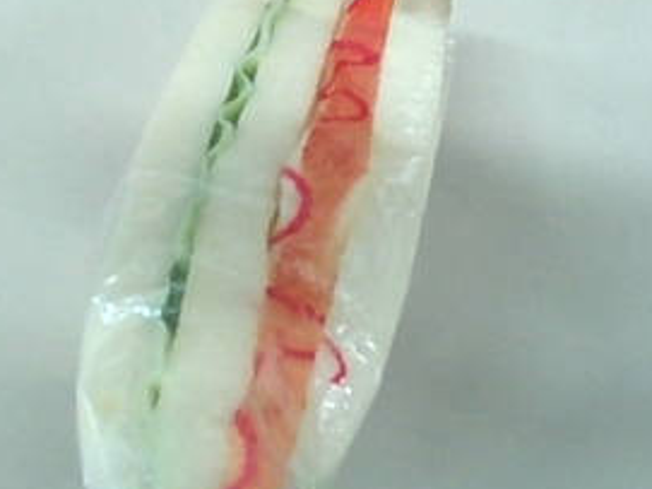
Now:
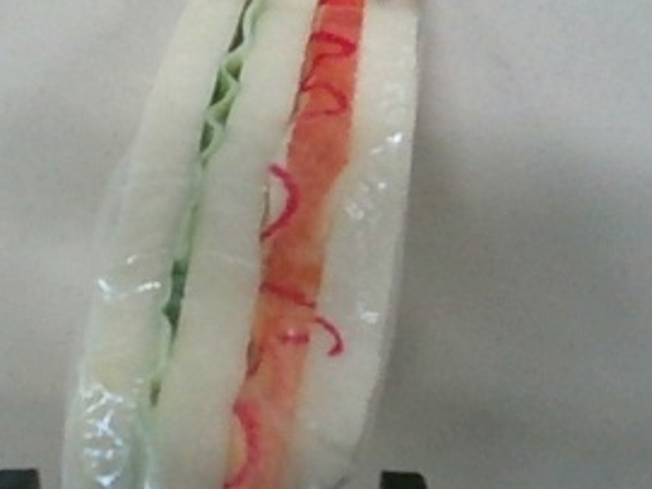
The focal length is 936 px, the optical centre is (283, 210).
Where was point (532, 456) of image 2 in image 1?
[636, 434]
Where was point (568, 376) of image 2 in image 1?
out of view
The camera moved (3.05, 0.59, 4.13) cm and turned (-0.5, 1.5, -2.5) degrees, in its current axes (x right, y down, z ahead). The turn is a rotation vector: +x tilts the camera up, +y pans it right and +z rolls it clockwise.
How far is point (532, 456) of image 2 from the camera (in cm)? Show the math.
Same point in image 1: (636, 434)
Lens distortion: small
Corrected for the turn = (636, 434) rotated by (0.5, -1.5, 2.5) degrees = (598, 438)
Parallax in x = 598 - 532 = 66 px
Pixels from centre = 598 - 283 = 315 px
Depth = (focal length × move right - pixels from centre × move ahead) / parallax = (936 × 3.05 - 315 × 4.13) / 66 = (2854.8 - 1300.95) / 66 = 1553.85 / 66 = 23.5 cm
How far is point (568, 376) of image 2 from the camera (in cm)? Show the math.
Same point in image 1: out of view, so can't triangulate
Estimated depth ≈ 22.2 cm
